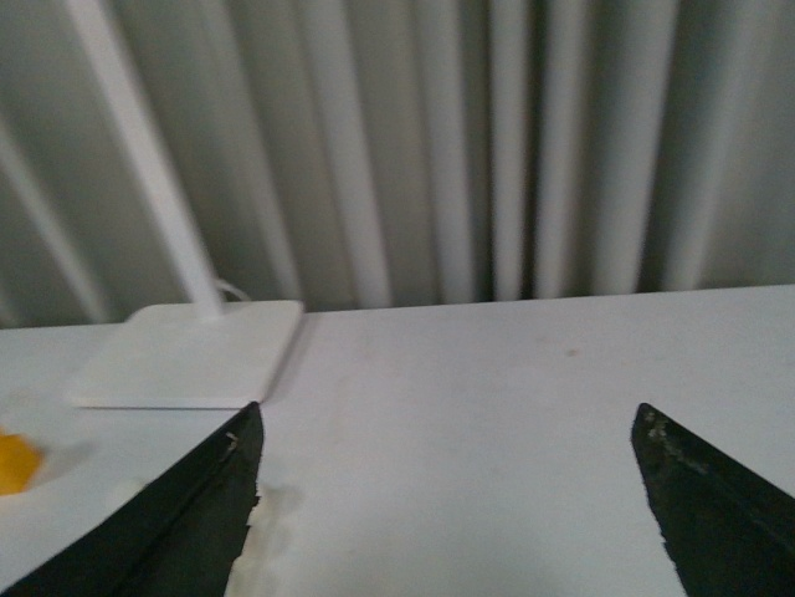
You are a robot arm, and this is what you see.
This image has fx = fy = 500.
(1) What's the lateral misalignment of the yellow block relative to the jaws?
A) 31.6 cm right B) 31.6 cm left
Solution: B) 31.6 cm left
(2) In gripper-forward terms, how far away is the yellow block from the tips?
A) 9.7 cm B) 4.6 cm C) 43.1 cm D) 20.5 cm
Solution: D) 20.5 cm
